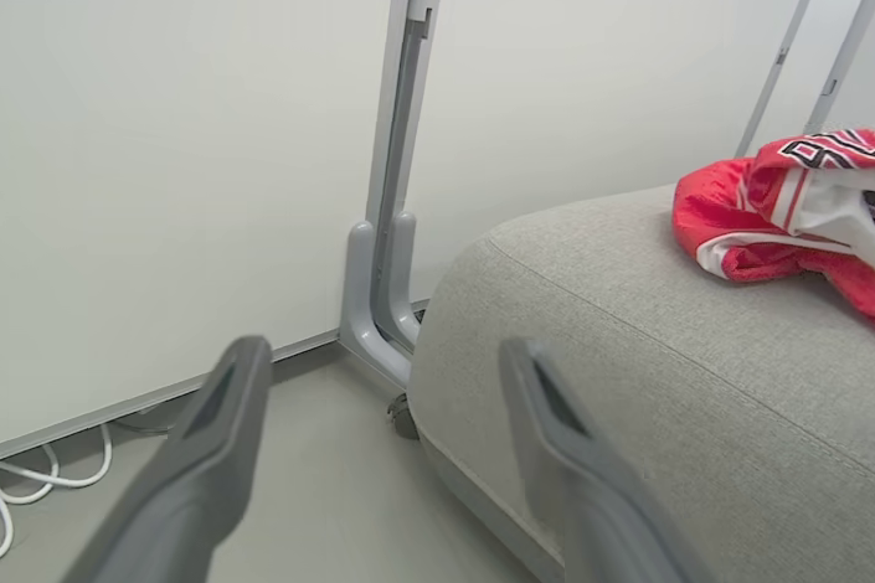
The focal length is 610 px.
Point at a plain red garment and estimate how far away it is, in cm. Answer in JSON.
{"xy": [822, 207], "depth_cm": 42.7}
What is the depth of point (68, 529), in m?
0.62
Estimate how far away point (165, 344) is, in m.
0.68
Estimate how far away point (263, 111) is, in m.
0.63
